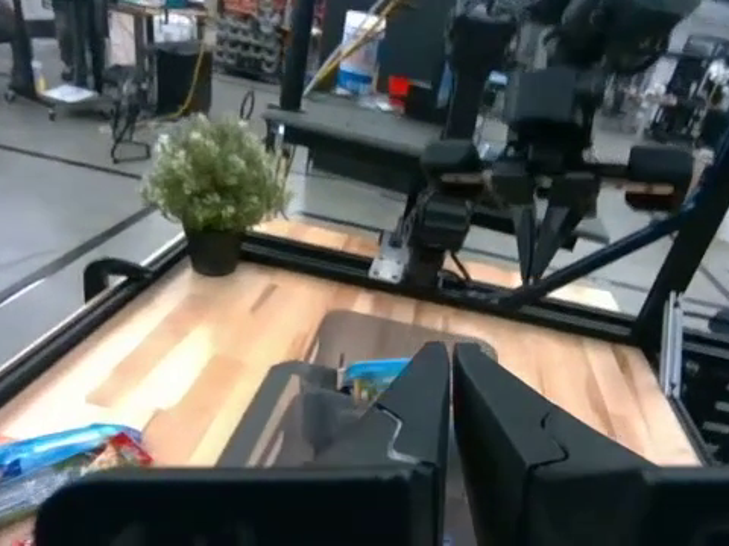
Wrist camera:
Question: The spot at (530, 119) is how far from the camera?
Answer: 0.303 meters

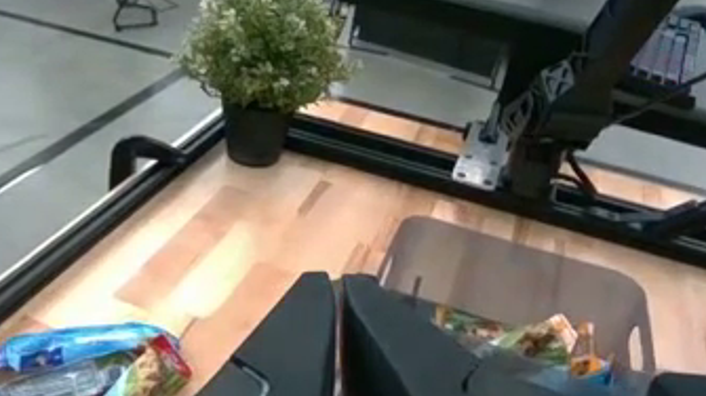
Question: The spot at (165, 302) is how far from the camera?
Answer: 0.534 meters

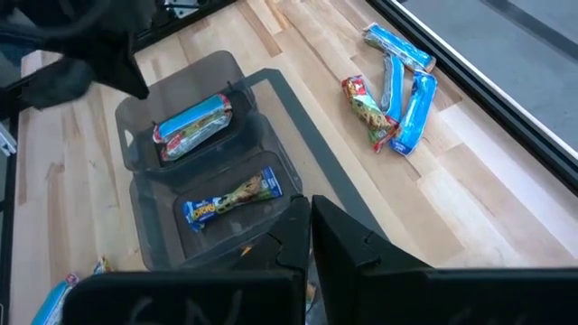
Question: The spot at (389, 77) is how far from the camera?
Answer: 0.431 meters

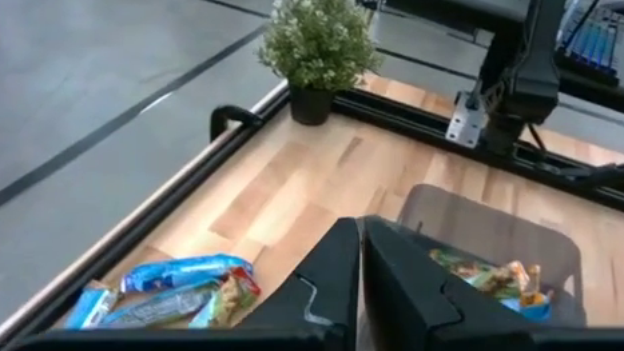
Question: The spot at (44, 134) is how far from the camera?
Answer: 1.935 meters

